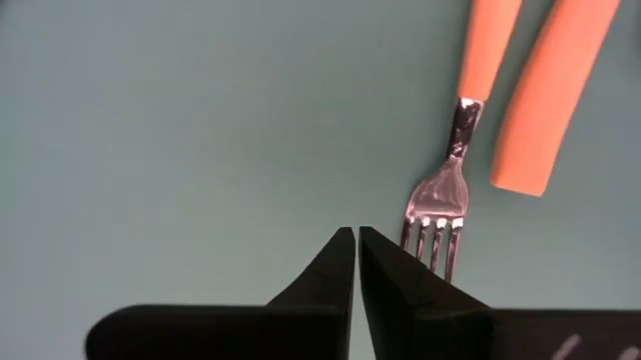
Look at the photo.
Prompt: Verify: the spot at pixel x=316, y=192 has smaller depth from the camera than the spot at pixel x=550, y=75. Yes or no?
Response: no

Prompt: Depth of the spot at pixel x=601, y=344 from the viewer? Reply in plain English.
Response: The spot at pixel x=601, y=344 lies at roughly 36 mm from the camera.

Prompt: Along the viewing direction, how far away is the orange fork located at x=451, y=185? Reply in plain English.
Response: As far as I can tell, the orange fork located at x=451, y=185 is 129 mm from the camera.

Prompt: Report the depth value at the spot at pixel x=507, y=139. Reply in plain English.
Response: The photo places the spot at pixel x=507, y=139 at a depth of 118 mm.

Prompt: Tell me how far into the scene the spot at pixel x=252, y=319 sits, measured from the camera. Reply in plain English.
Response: The spot at pixel x=252, y=319 sits 35 mm from the camera.

